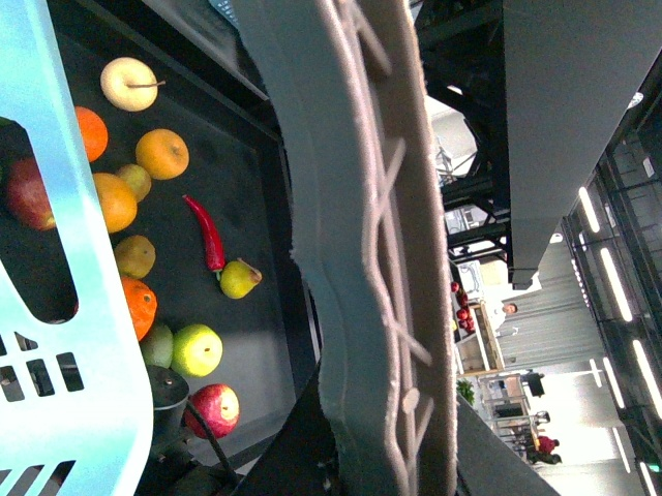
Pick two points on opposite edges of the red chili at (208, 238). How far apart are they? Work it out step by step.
Physical size ≈ 14.3 cm
Endpoints: (195, 199), (220, 271)
Size in the image = √((220 - 195)² + (271 - 199)²) = 76 px
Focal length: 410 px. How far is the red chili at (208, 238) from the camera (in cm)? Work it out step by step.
Distance = focal length × physical size / size in the image = 410 × 14.3 / 76 = 77.1 cm
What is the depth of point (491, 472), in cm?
6.2
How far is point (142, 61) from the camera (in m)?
0.679
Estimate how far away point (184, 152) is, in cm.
68.3
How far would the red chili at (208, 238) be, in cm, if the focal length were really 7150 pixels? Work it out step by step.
Distance = focal length × physical size / size in the image = 7150 × 14.3 / 76 = 1345.3 cm
